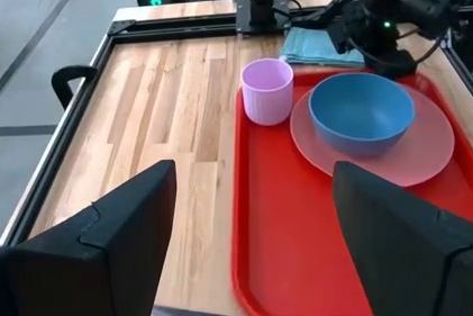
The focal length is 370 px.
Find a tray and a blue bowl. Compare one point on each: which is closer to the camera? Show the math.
Tray: at (296, 278), depth ≈ 45.6 cm
Blue bowl: at (361, 102), depth ≈ 63.1 cm
Compare the depths: 45.6 < 63.1
Closer to the camera: tray
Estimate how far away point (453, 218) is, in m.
0.070
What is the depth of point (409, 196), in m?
0.080
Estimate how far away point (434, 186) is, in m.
0.528
